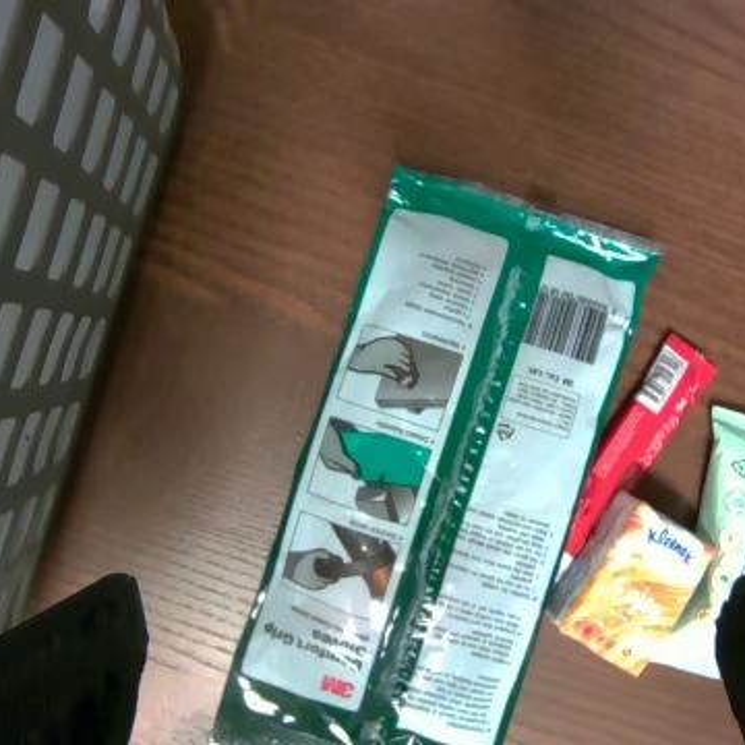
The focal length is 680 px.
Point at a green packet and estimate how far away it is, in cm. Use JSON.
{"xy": [385, 648], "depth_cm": 31.9}
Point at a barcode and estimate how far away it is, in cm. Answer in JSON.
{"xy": [570, 319], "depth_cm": 32.8}
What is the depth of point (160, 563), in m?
0.330
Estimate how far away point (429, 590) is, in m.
0.320
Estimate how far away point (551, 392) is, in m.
0.326
